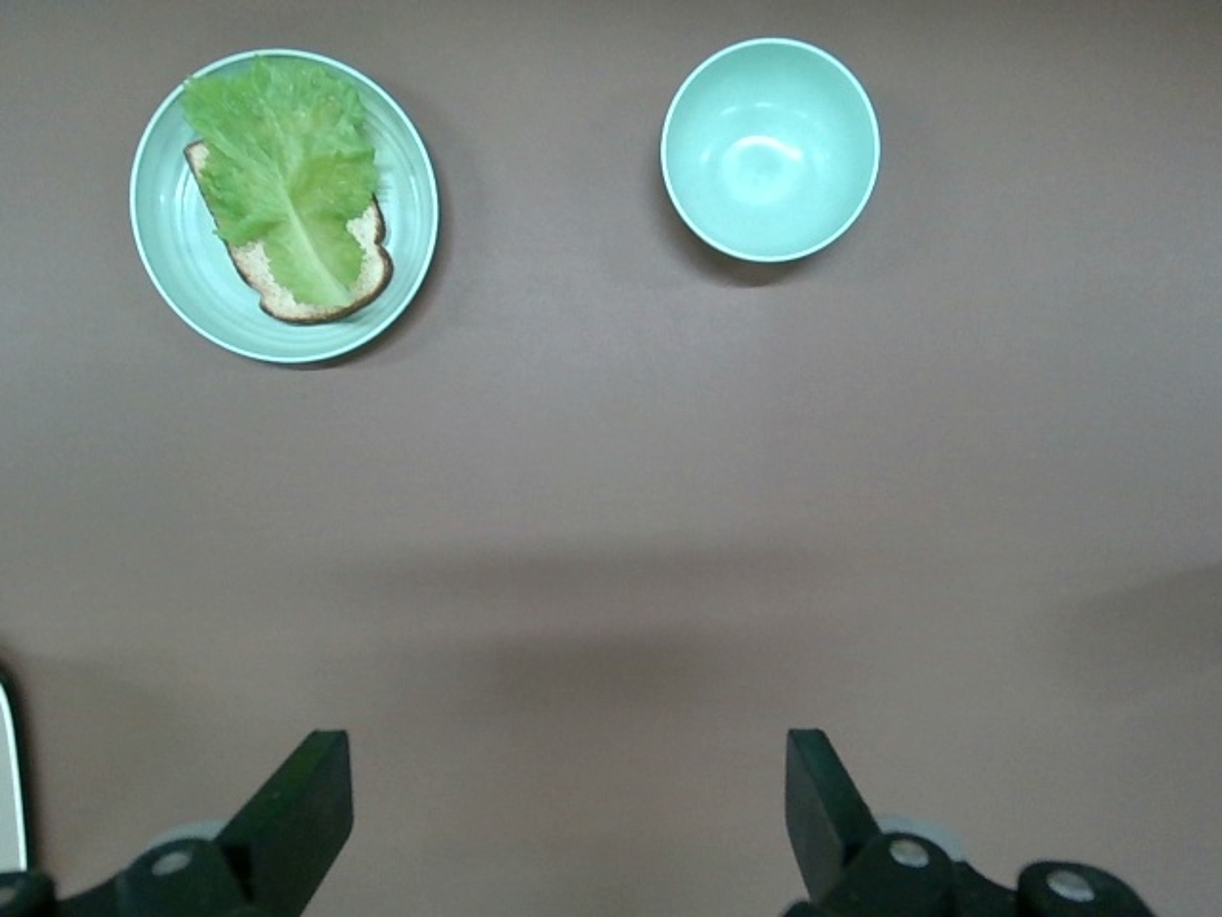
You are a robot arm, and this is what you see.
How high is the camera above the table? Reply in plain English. It's 20.6in up.
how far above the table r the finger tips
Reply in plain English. I'd estimate 14.4in.
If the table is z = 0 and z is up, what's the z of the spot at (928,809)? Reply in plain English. It's 0.0in up.
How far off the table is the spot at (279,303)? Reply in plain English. It's 1.0in up.
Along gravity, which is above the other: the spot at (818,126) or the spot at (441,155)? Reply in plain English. The spot at (818,126) is higher.
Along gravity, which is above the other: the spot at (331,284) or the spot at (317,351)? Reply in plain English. The spot at (331,284) is higher.
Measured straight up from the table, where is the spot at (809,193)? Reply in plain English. Its height is 0.7in.
